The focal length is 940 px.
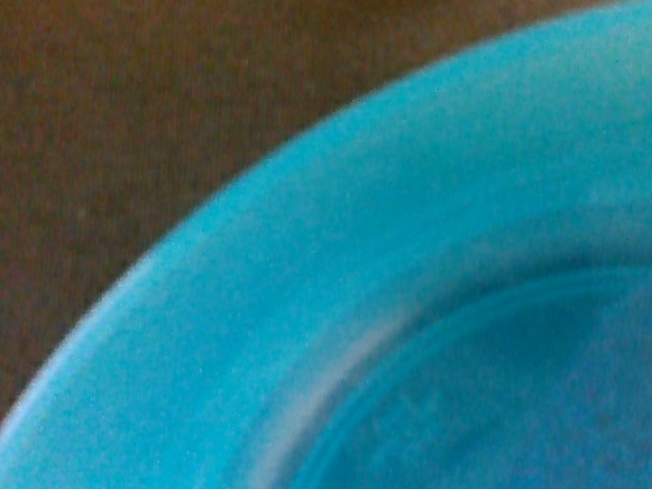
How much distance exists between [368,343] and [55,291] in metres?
0.04

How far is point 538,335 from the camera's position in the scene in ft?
0.35

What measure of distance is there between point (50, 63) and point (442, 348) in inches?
2.15

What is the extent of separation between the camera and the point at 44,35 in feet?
0.36

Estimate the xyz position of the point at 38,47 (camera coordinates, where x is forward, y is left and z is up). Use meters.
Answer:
(0.110, 0.032, 0.022)

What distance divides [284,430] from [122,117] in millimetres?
40

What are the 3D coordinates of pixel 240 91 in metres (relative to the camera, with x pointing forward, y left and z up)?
(0.109, 0.010, 0.017)

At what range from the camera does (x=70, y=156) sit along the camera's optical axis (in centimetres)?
11.0

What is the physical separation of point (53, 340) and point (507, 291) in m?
0.05

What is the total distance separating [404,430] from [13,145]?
0.180 ft

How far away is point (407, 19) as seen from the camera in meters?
0.11

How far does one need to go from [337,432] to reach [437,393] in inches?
0.48

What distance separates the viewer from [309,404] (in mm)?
105

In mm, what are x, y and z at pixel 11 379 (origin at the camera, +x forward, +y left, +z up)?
(111, 36, -15)

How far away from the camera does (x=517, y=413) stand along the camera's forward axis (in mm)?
106

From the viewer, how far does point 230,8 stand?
0.356 ft

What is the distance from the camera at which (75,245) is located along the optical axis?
0.11 meters

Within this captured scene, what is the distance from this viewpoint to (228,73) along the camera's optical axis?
0.356 ft
